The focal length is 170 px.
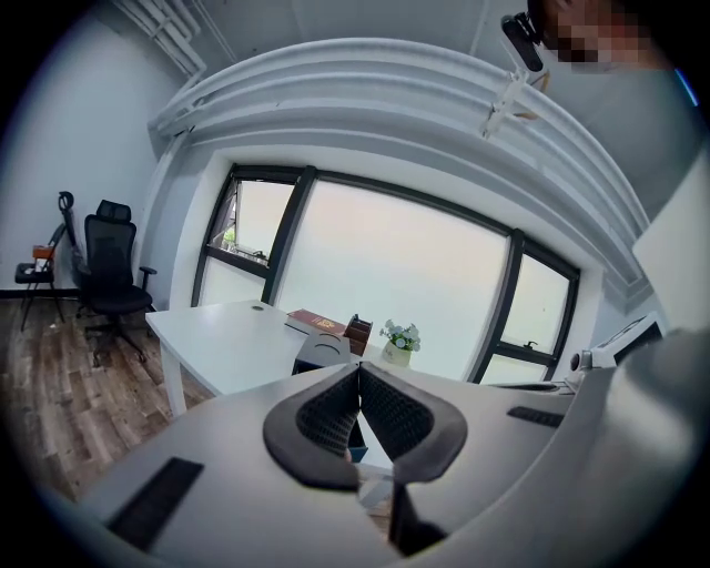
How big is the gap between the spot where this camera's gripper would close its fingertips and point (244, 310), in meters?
0.791

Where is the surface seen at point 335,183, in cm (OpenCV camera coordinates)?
(-16.0, -78.5, 119.9)

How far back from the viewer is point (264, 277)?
1.192 meters

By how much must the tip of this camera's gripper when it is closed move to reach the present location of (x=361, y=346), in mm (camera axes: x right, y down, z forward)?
(13, 202, 539)

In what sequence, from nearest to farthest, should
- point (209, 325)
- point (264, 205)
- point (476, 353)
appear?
1. point (209, 325)
2. point (476, 353)
3. point (264, 205)

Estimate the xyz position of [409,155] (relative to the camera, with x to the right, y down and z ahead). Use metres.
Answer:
(0.308, -0.729, 0.797)

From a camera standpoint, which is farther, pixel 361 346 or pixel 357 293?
pixel 357 293

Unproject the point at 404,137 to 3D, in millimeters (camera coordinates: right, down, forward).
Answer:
(291, -883, 799)

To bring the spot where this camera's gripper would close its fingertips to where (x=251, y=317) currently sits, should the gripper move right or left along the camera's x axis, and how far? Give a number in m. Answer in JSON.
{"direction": "left", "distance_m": 0.459}

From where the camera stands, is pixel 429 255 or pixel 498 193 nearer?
pixel 498 193

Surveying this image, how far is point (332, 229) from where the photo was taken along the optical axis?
120.0 cm

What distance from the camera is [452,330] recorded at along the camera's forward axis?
42.61 inches

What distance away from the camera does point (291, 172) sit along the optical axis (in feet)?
3.886

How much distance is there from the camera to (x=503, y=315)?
952 millimetres

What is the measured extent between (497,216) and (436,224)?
459 mm

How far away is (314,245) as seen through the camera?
3.989 ft

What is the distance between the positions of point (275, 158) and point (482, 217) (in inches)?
64.75

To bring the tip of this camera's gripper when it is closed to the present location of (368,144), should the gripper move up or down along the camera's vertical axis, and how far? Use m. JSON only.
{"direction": "up", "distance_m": 0.878}

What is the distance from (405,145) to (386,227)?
54.7cm

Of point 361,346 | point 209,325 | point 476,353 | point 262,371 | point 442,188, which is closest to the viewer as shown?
point 262,371

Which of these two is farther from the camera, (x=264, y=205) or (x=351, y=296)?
(x=264, y=205)

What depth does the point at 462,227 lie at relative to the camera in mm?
1076

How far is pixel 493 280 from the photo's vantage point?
1042 mm

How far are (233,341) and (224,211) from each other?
156.9cm

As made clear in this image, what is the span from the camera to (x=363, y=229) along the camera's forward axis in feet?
3.842

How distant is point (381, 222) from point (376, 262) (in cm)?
29.3

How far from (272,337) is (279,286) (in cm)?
73.9
